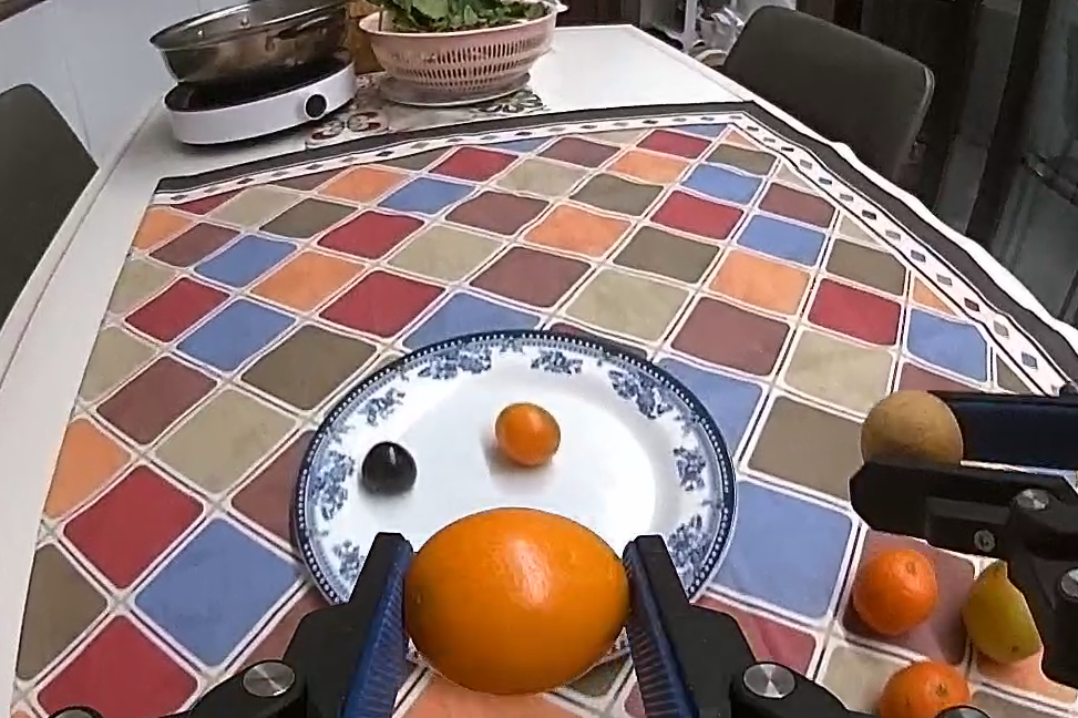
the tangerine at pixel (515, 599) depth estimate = 95 mm.
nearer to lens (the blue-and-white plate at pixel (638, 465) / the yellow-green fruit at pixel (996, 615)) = The yellow-green fruit.
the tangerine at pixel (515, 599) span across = 35 mm.
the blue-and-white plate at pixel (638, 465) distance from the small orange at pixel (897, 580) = 147 mm.
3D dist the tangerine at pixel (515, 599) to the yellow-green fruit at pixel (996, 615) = 262 mm.
